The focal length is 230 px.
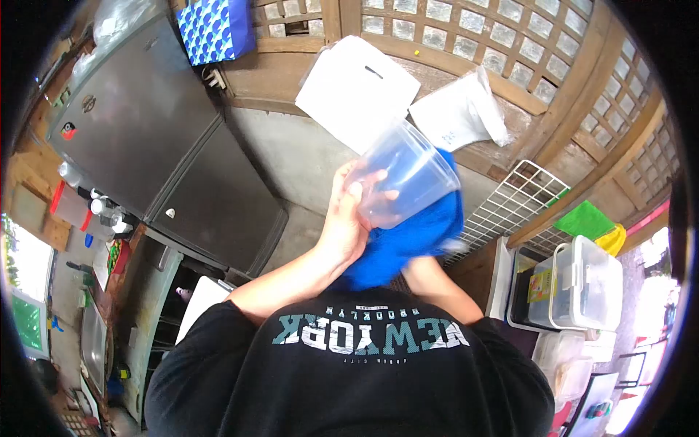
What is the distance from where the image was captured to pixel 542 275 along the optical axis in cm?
48.4

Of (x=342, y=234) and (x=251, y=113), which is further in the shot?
(x=251, y=113)

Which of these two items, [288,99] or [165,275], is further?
[165,275]

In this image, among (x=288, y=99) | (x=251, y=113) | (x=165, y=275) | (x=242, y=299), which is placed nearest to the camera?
(x=242, y=299)

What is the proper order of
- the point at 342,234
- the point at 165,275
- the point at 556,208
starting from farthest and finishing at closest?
the point at 165,275 > the point at 556,208 > the point at 342,234

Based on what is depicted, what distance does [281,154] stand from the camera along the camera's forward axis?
1.069 metres

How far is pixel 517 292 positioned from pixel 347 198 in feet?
2.439

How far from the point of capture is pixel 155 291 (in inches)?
36.85

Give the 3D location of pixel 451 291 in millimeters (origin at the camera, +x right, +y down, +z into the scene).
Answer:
(162, 97, 317)

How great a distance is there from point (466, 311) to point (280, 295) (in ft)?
0.979

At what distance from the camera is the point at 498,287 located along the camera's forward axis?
0.619 metres

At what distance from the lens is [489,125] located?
0.391 m

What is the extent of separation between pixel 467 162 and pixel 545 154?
0.264 m

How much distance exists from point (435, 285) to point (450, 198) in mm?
137

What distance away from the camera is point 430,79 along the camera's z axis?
17.39 inches

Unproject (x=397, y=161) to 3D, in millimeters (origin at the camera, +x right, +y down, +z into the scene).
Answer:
(72, -98, 307)

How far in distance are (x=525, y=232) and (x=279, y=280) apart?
30.45 inches

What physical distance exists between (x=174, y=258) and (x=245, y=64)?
1.075 m

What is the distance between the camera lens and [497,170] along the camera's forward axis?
0.581 metres

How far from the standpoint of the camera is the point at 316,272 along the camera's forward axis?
0.298 meters

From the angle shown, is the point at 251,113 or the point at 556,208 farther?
the point at 251,113

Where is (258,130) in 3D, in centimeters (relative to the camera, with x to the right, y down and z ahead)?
(-42.7, -47.6, 94.8)

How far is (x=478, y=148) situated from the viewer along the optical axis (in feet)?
1.812
